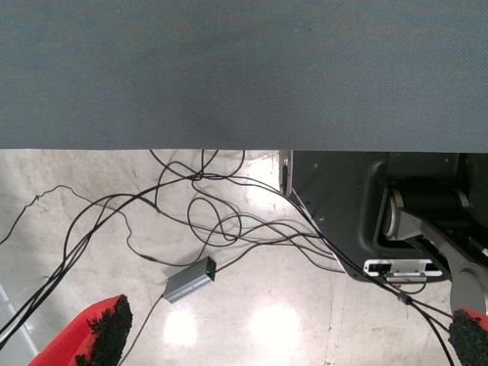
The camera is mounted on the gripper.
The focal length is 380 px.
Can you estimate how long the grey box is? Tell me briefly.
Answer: 0.23 m or so.
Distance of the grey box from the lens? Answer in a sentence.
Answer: I'd estimate 1.39 m.
